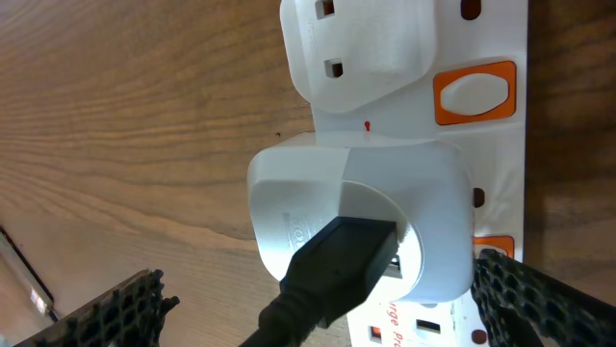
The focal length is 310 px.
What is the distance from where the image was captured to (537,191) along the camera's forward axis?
109 mm

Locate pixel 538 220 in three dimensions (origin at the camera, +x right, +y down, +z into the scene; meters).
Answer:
(0.084, 0.017, 0.112)

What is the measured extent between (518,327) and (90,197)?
1.072ft

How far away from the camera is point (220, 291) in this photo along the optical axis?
23.0cm

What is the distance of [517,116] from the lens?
3.49 inches

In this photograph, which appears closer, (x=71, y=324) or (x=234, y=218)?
(x=71, y=324)

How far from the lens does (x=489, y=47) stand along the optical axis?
0.275ft

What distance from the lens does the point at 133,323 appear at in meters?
0.08

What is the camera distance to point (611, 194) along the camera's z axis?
0.10 meters

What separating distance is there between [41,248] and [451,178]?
524 mm

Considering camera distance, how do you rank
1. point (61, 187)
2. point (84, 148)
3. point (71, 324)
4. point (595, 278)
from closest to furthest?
point (71, 324)
point (595, 278)
point (84, 148)
point (61, 187)

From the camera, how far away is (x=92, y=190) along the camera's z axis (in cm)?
27.9

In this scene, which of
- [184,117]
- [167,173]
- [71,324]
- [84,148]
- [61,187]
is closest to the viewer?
[71,324]

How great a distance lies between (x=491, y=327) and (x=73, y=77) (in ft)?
0.96

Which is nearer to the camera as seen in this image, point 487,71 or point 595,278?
point 487,71

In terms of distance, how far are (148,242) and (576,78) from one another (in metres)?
0.28

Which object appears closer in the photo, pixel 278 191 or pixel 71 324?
pixel 71 324

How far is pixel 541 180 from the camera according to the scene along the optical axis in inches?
4.21

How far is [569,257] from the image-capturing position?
0.11m

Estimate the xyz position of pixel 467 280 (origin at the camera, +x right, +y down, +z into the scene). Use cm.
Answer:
(4.1, 2.8, 7.9)

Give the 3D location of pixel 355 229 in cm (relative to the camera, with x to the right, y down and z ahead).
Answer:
(1.2, 1.3, 7.3)

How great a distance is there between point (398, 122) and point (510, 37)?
36 millimetres
